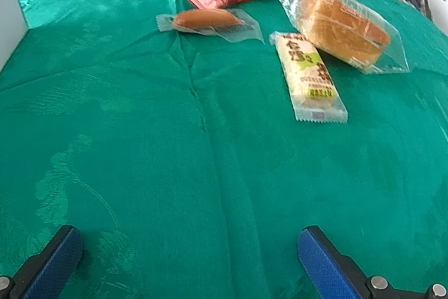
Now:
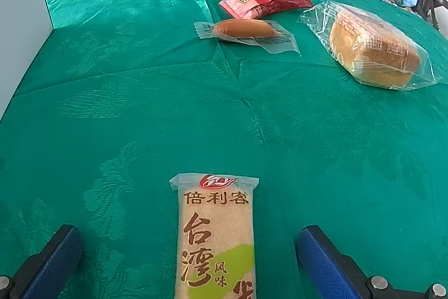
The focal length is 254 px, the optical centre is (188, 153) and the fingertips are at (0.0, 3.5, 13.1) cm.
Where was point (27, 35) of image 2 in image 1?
[0, 38]
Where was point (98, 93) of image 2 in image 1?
[60, 90]
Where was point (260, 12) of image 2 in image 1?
[226, 2]
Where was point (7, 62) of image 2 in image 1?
out of view
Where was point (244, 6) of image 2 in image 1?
out of view
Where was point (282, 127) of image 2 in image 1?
[228, 117]
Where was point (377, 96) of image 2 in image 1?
[346, 83]
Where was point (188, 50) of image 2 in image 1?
[147, 43]
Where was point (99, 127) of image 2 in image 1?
[59, 123]
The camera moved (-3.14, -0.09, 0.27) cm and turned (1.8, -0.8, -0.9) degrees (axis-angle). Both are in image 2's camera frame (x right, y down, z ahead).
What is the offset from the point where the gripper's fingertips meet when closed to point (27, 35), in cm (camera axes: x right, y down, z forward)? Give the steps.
Match in image 1: (0, 38)
Lens distortion: too large to triangulate
Estimated depth ≈ 18.9 cm
Right of the camera ≈ -15.6 cm
Down from the camera ≈ -11.5 cm
From the fingertips = (right, down, depth) − fingertips = (-15.6, -11.5, 18.9) − (0.0, 3.5, 13.1) = (-15.6, -15.0, 5.8) cm
Between the fingers? no
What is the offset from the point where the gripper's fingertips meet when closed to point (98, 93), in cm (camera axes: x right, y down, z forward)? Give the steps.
Match in image 1: (60, 90)
Lens distortion: too large to triangulate
Estimated depth ≈ 17.1 cm
Right of the camera ≈ -6.5 cm
Down from the camera ≈ -4.3 cm
From the fingertips = (right, down, depth) − fingertips = (-6.5, -4.3, 17.1) − (0.0, 3.5, 13.1) = (-6.5, -7.8, 4.0) cm
Between the fingers? no
